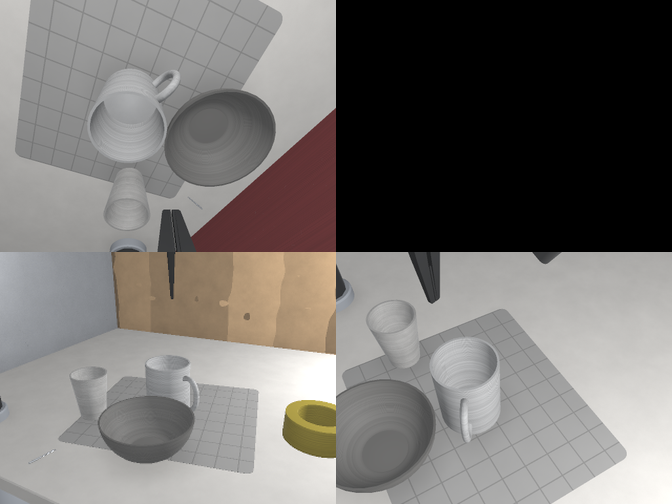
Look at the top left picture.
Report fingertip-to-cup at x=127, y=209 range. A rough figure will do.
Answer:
0.27 m
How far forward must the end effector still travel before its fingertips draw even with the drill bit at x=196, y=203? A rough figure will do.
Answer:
0.24 m
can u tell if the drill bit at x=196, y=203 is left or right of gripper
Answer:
right
